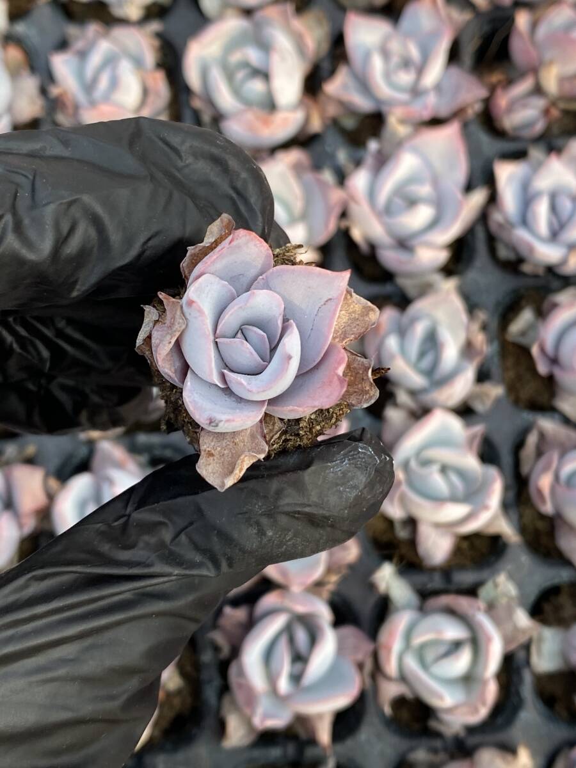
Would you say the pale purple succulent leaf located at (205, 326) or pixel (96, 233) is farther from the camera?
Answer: The more distant is pixel (96, 233).
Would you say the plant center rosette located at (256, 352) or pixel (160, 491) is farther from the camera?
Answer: The more distant is pixel (160, 491).
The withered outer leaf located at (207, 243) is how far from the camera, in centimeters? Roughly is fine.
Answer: The depth is 19 centimeters.
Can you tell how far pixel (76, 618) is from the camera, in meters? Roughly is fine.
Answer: Approximately 0.21 meters.
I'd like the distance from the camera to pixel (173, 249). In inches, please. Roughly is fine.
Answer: Around 9 inches.
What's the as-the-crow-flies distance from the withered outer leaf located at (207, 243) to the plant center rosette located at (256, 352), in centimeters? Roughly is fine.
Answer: About 3 centimeters apart.
